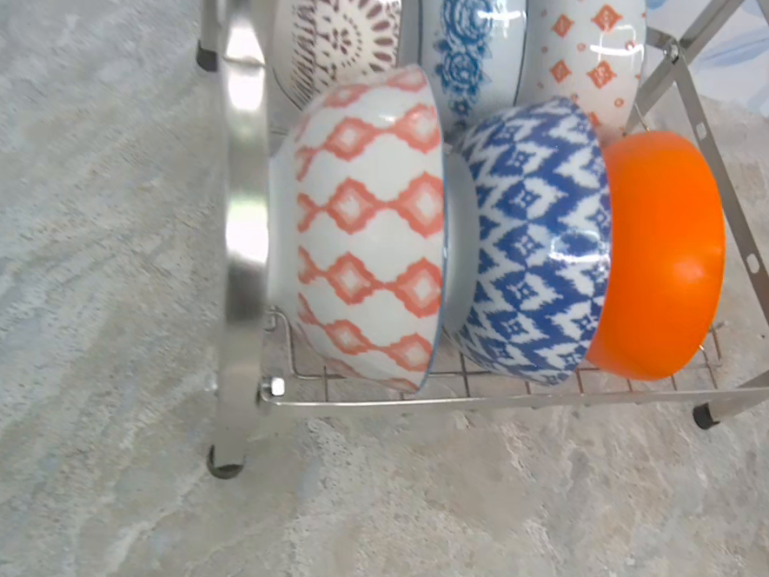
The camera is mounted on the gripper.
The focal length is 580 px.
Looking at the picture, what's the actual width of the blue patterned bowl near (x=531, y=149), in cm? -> about 4.7 cm
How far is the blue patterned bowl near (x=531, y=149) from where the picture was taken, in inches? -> about 8.3 in
